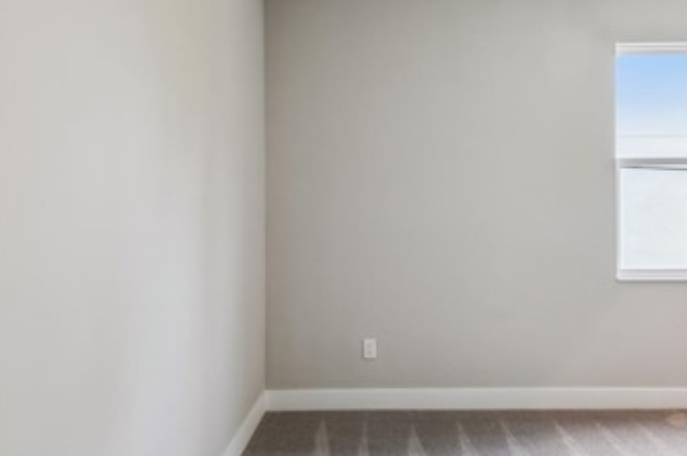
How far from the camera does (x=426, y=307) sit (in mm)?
3794

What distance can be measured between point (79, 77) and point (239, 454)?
2238mm

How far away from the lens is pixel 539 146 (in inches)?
146

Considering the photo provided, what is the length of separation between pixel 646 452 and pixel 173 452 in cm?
237

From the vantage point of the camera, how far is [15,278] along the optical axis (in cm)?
117

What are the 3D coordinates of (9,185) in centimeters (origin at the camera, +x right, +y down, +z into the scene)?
(-61, -8, 115)

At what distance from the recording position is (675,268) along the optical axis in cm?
372

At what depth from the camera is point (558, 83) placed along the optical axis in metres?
3.69

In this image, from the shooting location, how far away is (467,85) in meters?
3.74

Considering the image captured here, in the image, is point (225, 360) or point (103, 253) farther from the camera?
point (225, 360)

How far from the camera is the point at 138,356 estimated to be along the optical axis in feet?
5.78

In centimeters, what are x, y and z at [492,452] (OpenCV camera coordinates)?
(78, 117, 305)

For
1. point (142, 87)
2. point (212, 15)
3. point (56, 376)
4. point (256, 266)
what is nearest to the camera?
point (56, 376)

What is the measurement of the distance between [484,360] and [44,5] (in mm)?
3199

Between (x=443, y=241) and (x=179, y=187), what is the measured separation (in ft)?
6.72

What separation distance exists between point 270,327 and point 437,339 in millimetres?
1069

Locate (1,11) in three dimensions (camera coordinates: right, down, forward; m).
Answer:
(-0.62, -0.40, 1.14)

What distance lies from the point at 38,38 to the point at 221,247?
1.58 m

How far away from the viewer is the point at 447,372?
3.78 metres

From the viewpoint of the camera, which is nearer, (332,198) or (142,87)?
(142,87)

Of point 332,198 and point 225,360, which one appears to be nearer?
point 225,360

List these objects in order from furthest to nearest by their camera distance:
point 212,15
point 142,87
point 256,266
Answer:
point 256,266 → point 212,15 → point 142,87

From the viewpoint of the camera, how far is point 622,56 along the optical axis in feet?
12.2
